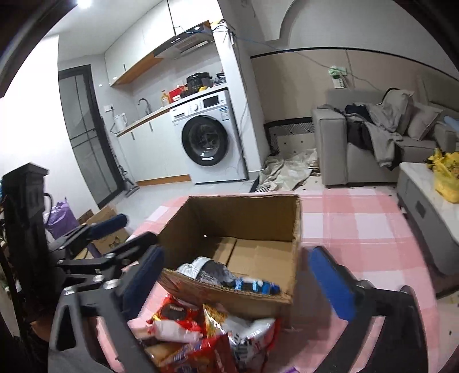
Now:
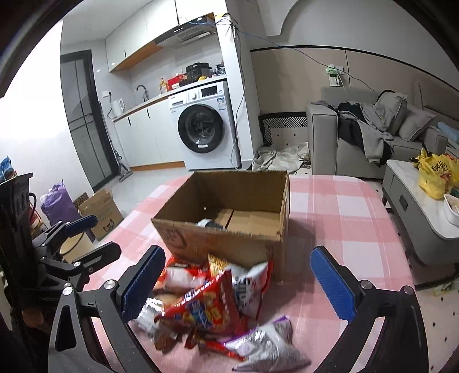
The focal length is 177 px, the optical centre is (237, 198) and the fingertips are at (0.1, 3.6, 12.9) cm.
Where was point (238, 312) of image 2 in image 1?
[237, 370]
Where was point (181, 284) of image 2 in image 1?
[172, 338]
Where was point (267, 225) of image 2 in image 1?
[276, 257]
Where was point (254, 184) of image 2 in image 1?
[260, 210]
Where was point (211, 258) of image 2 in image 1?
[206, 310]
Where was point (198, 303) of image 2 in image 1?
[189, 368]
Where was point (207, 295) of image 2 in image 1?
[200, 361]
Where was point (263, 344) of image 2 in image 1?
out of view
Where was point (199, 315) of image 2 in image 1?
out of view
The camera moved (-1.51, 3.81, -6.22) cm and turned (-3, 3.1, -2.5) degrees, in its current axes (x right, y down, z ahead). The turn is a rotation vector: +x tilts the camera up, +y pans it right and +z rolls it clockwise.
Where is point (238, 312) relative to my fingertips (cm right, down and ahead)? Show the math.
In image 1: (237, 370)
Lens distortion: too large to triangulate
Depth ≈ 20.4 cm
Right of the camera ≈ 0.1 cm
Down from the camera ≈ 15.4 cm
Offset = (right, down, depth) − fingertips = (0.1, 15.4, 20.4) − (0.1, 3.6, 12.9) = (0.0, 11.8, 7.5) cm
Is that point where the fingertips would close? no
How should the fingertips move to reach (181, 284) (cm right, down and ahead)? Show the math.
In image 1: (172, 338)
Lens distortion: too large to triangulate
Depth ≈ 22.0 cm
Right of the camera ≈ -8.0 cm
Down from the camera ≈ 12.1 cm
Offset = (right, down, depth) − fingertips = (-8.0, 12.1, 22.0) − (0.1, 3.6, 12.9) = (-8.1, 8.5, 9.1) cm
Is that point where the fingertips would close? no
